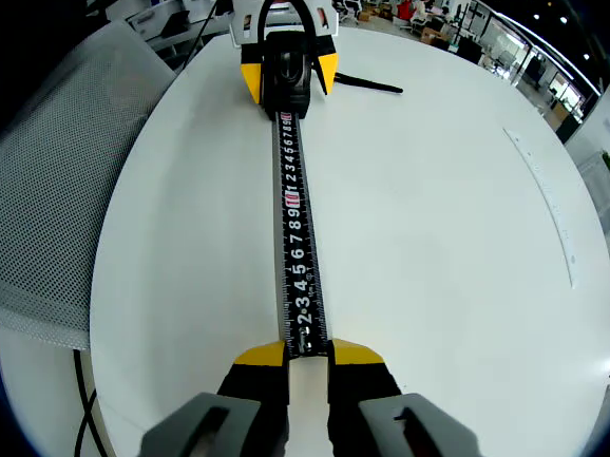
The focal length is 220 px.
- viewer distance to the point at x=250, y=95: 23 cm.
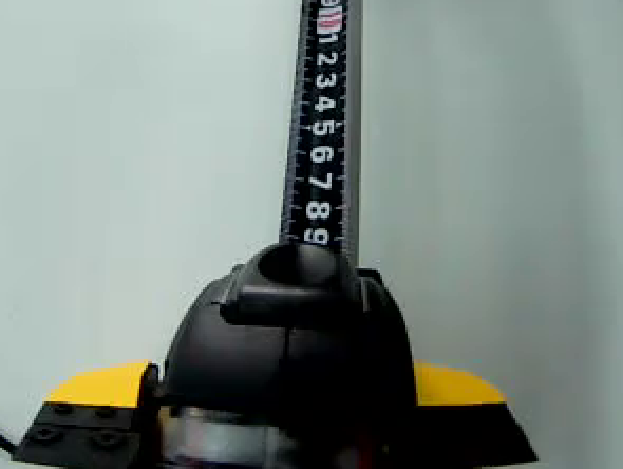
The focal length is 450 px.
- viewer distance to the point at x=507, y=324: 14 cm.
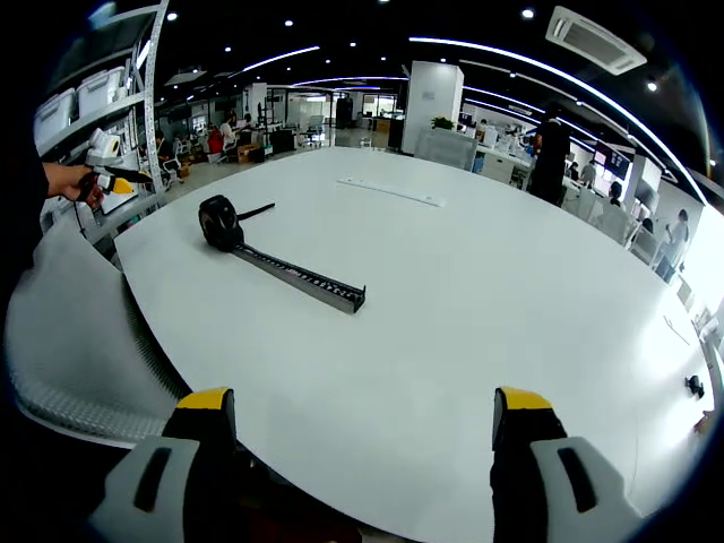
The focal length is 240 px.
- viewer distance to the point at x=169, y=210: 50 cm.
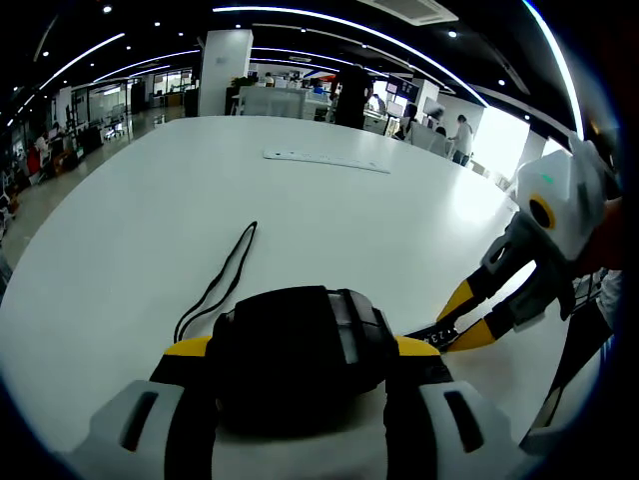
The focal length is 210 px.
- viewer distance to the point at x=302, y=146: 49 cm.
